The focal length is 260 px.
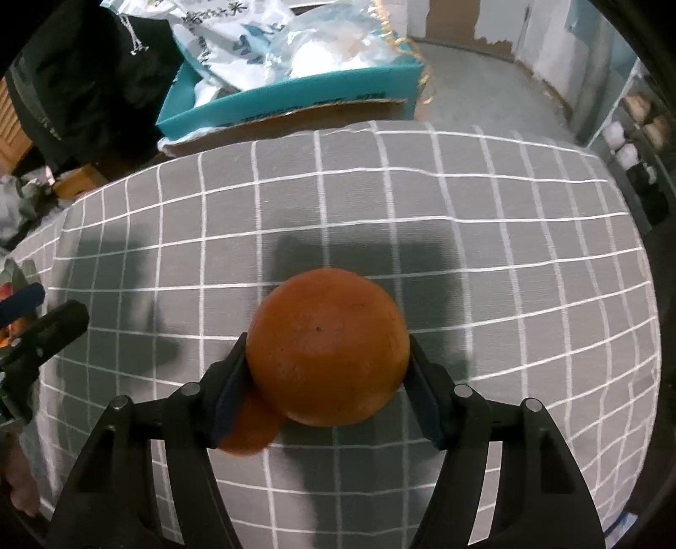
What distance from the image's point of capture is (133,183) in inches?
6.41

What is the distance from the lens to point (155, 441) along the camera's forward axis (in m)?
0.12

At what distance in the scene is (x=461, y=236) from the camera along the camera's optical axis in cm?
14.4

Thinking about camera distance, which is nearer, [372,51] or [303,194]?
[303,194]

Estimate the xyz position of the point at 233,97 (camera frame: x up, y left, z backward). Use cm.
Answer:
(20.6, 11.0, -24.0)

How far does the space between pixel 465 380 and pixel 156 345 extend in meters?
0.20

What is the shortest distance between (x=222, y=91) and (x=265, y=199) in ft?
0.98

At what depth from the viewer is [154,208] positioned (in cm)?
16.5

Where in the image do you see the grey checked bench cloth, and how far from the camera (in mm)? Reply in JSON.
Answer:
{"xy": [485, 237], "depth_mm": 144}

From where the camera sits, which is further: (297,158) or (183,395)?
(297,158)

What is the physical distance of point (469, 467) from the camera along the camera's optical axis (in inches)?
1.65

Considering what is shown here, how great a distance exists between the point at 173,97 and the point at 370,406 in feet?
1.43

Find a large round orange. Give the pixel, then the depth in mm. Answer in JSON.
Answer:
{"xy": [328, 347], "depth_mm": 81}

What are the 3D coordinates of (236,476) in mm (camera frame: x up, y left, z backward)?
(-126, 56, -118)

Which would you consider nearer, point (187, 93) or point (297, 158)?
point (297, 158)

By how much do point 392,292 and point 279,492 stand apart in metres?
0.14

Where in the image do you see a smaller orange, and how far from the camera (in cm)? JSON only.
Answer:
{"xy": [248, 431], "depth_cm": 9.3}

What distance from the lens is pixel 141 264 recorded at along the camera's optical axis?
163 mm

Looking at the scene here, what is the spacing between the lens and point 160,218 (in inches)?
6.50

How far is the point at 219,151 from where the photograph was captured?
15.3cm
